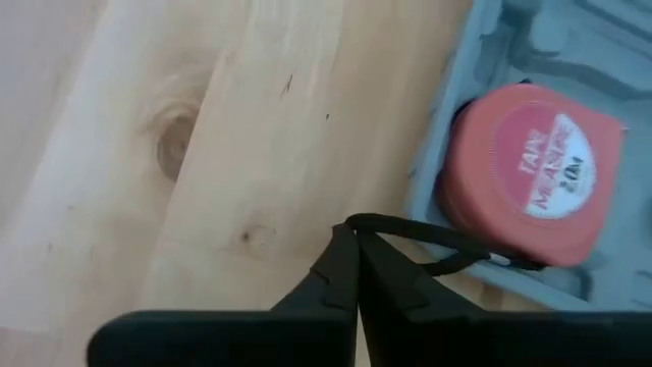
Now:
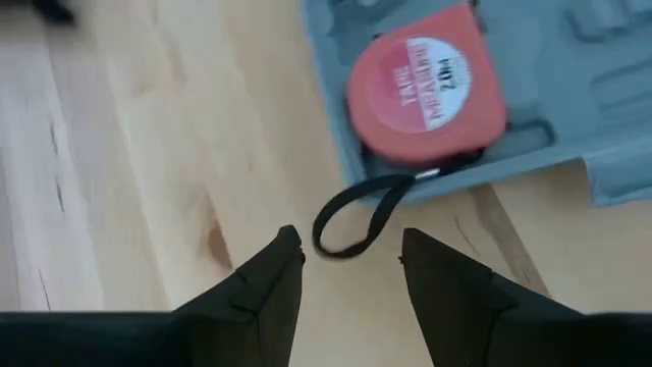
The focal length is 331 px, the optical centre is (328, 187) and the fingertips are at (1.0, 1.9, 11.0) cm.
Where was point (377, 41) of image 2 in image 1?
[525, 85]
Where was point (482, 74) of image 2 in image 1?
[598, 199]
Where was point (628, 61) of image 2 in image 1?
out of view
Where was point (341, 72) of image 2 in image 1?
[471, 85]
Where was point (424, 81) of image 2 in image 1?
[550, 163]
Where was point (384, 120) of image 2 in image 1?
[493, 169]
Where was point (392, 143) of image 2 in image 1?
[487, 198]
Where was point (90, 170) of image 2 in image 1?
out of view
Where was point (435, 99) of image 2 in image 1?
[549, 188]
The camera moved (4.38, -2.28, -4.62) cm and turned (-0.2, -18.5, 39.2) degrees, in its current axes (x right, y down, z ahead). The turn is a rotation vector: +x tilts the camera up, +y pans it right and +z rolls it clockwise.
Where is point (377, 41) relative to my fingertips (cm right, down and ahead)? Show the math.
In image 1: (525, 85)
Lens distortion: small
With the camera's turn undone = (525, 85) rotated by (0.2, 18.5, -39.2) degrees = (547, -107)
Parallax in x = 547 - 377 = 170 px
Pixels from centre = 547 - 328 = 219 px
Depth = (focal length * move right - pixels from centre * move ahead) / parallax = (331 * 4.38 - 219 * (-4.62)) / 170 = (1449.78 - (-1011.78)) / 170 = 2461.56 / 170 = 14.5 cm
Right of the camera = (x - centre x) * depth / focal length = (377 - 328) * 14.5 / 331 = 2.1 cm
Down from the camera = (y - centre y) * depth / focal length = (41 - 187) * 14.5 / 331 = -6.4 cm
From the fingertips = (right, down, depth) - fingertips = (2.1, -6.4, 14.5) - (1.0, 1.9, 11.0) = (1.1, -8.3, 3.5) cm
Between the fingers? no
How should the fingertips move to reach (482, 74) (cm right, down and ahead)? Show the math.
In image 1: (598, 199)
Lens distortion: small
With the camera's turn undone = (598, 199) rotated by (0.2, 18.5, -39.2) degrees = (753, -88)
Parallax in x = 753 - 482 = 271 px
Pixels from centre = 753 - 328 = 425 px
Depth = (focal length * move right - pixels from centre * move ahead) / parallax = (331 * 4.38 - 425 * (-4.62)) / 271 = (1449.78 - (-1963.5)) / 271 = 3413.28 / 271 = 12.6 cm
Right of the camera = (x - centre x) * depth / focal length = (482 - 328) * 12.6 / 331 = 5.9 cm
Down from the camera = (y - centre y) * depth / focal length = (74 - 187) * 12.6 / 331 = -4.3 cm
From the fingertips = (right, down, depth) - fingertips = (5.9, -4.3, 12.6) - (1.0, 1.9, 11.0) = (4.9, -6.2, 1.6) cm
Between the fingers? no
